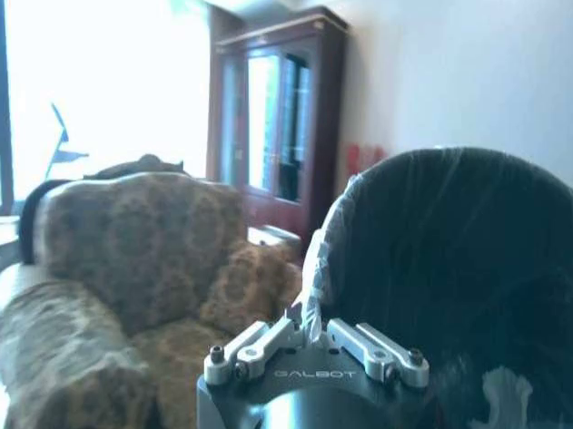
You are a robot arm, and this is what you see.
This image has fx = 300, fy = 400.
Depth-wise, of the surface at x=330, y=51 and the surface at x=493, y=67, the nearer is the surface at x=493, y=67.
Comparing the surface at x=143, y=331 and the surface at x=364, y=134, the smaller distance from the camera belongs to the surface at x=143, y=331.
Of the two, the surface at x=434, y=124 and the surface at x=210, y=196, the farther is the surface at x=434, y=124.
The estimated distance from the surface at x=330, y=51 to the surface at x=210, y=196 is 1.65 metres.
